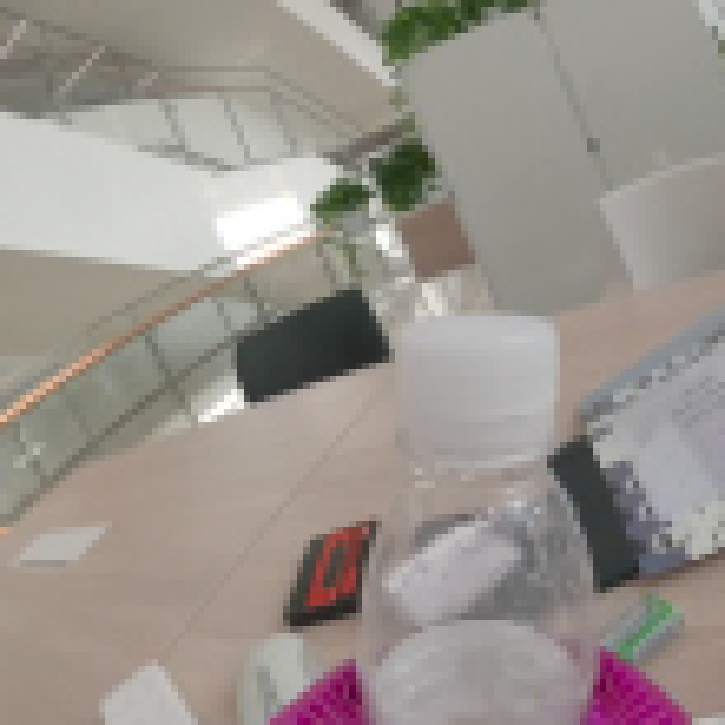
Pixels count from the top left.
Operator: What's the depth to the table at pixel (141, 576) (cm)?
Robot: approx. 69.1 cm
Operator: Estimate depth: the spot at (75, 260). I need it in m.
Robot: approx. 2.971 m
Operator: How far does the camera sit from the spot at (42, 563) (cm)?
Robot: approx. 99.8 cm
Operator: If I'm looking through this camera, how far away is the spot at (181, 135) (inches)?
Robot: approx. 164.2 in
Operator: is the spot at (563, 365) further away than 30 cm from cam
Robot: yes
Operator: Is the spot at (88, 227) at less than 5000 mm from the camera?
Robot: yes
